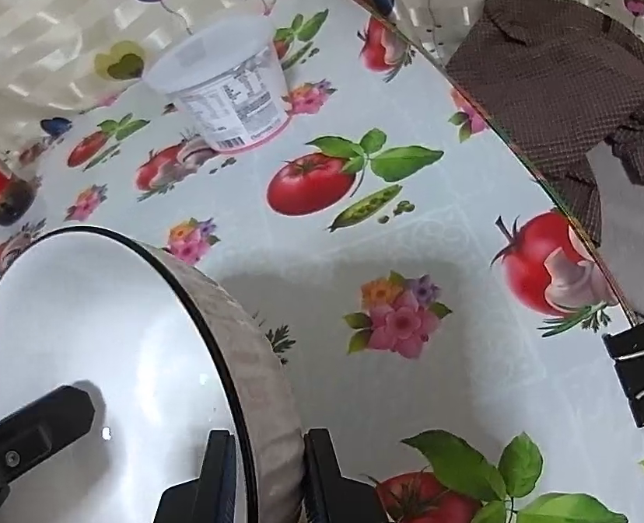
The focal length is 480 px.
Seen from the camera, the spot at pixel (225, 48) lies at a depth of 35.8 centimetres.
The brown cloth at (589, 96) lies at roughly 49.6 centimetres from the camera.
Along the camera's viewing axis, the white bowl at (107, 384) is 14.9 centimetres out.
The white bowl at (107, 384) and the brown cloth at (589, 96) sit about 58.8 centimetres from each other.
